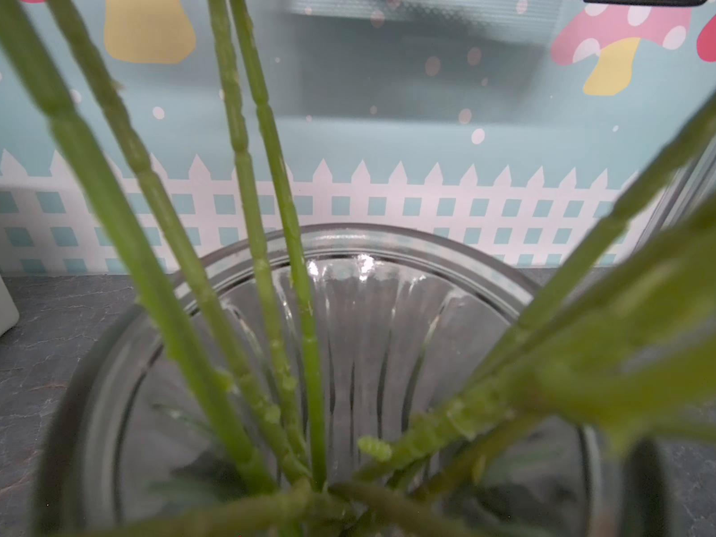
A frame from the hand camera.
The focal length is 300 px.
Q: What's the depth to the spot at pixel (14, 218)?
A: That's 41.3 cm.
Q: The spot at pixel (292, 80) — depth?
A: Depth: 39.3 cm.
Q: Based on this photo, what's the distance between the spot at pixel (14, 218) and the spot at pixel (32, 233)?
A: About 2.7 cm.
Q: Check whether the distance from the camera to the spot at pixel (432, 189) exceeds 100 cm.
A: No
